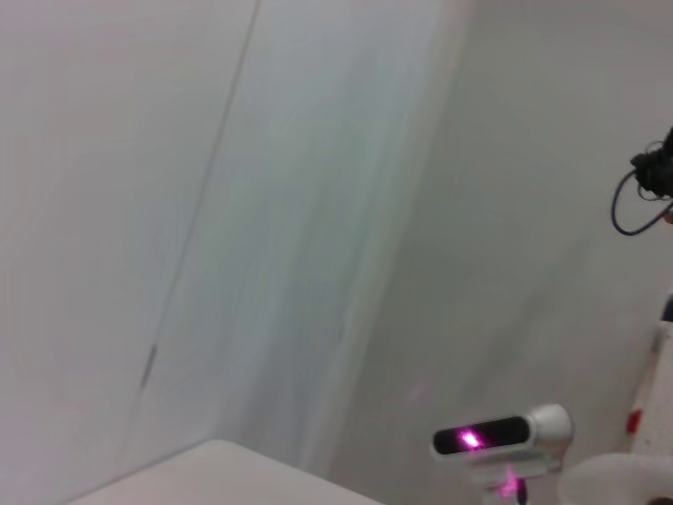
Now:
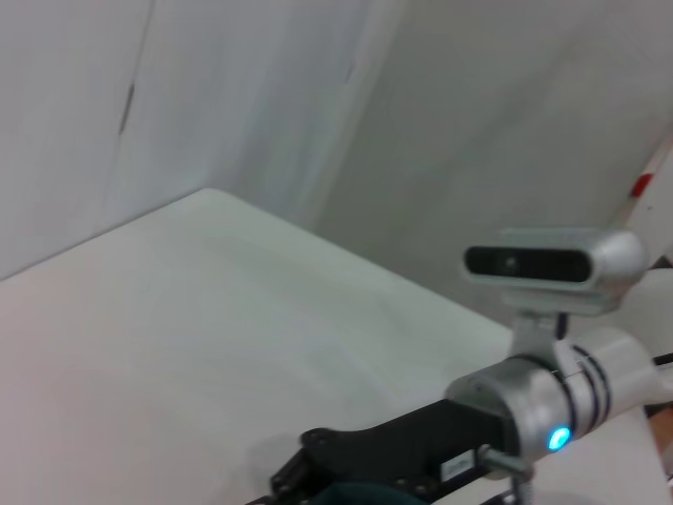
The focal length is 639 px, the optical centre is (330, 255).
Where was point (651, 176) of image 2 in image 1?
[641, 412]
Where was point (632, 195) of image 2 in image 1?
[628, 430]
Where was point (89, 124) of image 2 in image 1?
[118, 378]
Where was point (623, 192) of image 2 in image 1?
[618, 427]
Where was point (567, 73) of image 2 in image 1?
[538, 322]
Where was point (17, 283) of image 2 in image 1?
out of view
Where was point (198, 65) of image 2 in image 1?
[207, 329]
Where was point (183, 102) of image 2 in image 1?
[194, 359]
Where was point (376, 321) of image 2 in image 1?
out of view
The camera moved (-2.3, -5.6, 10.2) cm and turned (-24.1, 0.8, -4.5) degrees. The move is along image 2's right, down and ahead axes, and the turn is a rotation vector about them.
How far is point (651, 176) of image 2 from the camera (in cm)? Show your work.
Match in image 1: (641, 412)
Lens distortion: small
Without the rotation = (641, 412) rotated by (24.1, -0.8, 4.5) degrees = (621, 162)
Disparity in x = 621 - 651 = -30 px
Pixels from centre = 621 - 330 = 291 px
Depth = (focal length × move right - pixels from centre × move ahead) / disparity = (639 × (-2.3) - 291 × 10.2) / (-30) = (-1469.7 - 2968.2) / (-30) = -4437.9 / (-30) = 147.9 cm
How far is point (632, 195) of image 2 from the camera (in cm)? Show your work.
Match in image 1: (628, 430)
Lens distortion: small
Without the rotation = (628, 430) rotated by (24.1, -0.8, 4.5) degrees = (604, 178)
Disparity in x = 604 - 632 = -28 px
Pixels from centre = 604 - 330 = 274 px
Depth = (focal length × move right - pixels from centre × move ahead) / disparity = (639 × (-2.3) - 274 × 10.2) / (-28) = (-1469.7 - 2794.8) / (-28) = -4264.5 / (-28) = 152.3 cm
